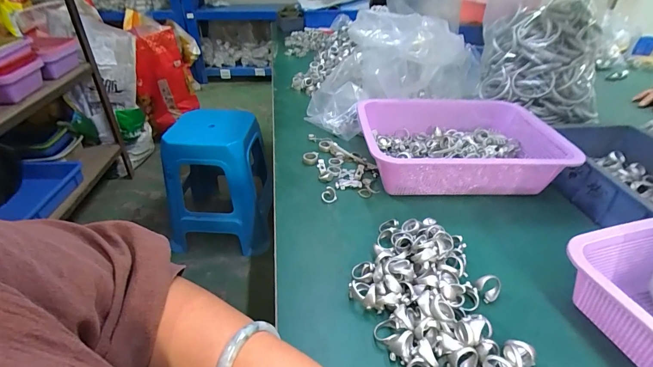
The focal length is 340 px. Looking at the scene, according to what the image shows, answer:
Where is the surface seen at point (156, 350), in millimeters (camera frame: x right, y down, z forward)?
(-125, 123, 249)

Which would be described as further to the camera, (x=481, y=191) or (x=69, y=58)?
(x=69, y=58)

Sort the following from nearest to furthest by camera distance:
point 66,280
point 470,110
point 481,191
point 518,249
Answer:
1. point 66,280
2. point 518,249
3. point 481,191
4. point 470,110

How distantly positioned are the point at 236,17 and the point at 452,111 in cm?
231.7

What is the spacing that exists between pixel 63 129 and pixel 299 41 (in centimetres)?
112.4

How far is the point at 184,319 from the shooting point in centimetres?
25.9

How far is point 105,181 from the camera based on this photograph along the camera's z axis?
1731mm

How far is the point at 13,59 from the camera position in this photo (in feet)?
3.319

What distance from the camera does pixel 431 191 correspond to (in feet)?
1.669

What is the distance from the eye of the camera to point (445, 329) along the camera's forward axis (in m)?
0.314

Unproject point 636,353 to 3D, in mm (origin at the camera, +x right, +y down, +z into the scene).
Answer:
(280, 154, 305)

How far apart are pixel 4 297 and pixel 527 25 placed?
0.800 meters

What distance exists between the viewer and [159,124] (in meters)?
1.955

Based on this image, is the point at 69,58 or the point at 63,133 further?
the point at 63,133

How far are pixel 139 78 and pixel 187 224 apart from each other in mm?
928

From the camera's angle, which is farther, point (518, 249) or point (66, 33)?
point (66, 33)

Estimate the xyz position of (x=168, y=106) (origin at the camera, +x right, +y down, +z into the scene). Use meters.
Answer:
(-0.880, -0.430, 1.879)

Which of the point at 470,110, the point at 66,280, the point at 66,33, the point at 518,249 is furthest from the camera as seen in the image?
the point at 66,33

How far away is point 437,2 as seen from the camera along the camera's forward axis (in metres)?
1.023

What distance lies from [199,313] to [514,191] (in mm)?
464

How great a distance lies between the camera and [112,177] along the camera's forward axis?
1.741 m

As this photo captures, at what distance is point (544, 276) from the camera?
15.54 inches

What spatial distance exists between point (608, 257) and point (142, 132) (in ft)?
6.107
